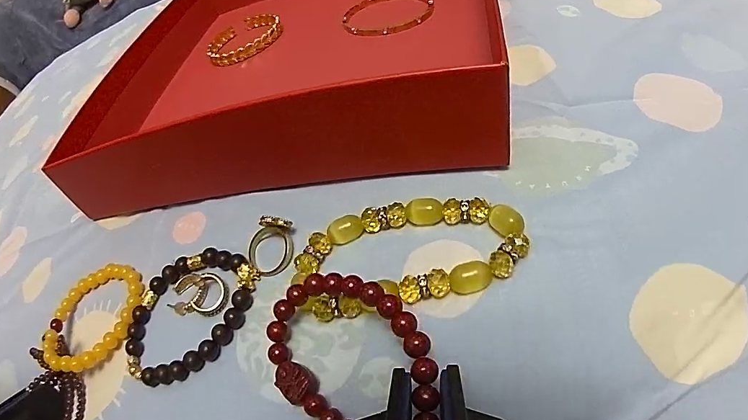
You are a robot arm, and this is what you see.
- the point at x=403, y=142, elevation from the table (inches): 0.8
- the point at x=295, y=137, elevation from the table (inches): 1.2
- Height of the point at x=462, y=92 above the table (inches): 1.6
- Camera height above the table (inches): 5.3
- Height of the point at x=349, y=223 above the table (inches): 0.0
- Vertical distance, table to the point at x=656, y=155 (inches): 0.0
